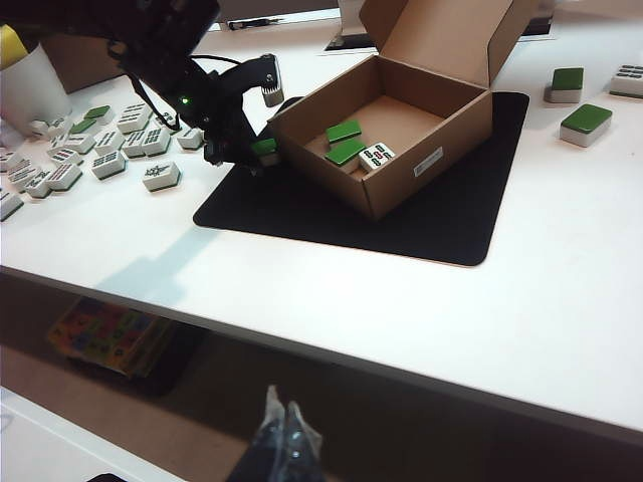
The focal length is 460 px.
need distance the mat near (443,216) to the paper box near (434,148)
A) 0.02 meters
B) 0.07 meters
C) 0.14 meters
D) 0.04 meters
B
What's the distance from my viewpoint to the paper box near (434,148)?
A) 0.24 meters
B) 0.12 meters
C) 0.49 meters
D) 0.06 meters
C
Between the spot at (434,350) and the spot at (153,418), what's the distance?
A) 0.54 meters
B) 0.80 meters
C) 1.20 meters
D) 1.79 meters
C
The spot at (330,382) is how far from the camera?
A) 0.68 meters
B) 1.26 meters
B
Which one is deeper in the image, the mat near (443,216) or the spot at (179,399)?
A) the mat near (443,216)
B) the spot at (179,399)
B
